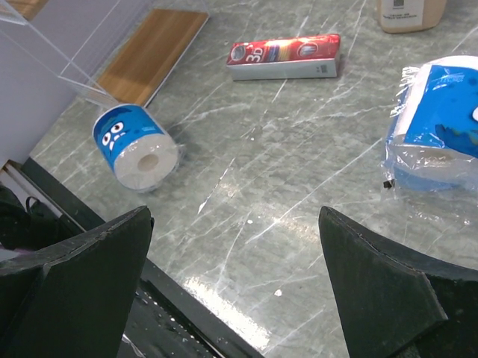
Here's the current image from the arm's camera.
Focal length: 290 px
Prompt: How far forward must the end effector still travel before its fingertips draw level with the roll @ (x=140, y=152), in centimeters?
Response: 23.0 cm

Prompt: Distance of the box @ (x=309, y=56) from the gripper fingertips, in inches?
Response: 15.9 in

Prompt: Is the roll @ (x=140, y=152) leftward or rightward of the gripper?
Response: left

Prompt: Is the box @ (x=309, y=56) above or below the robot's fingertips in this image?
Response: above

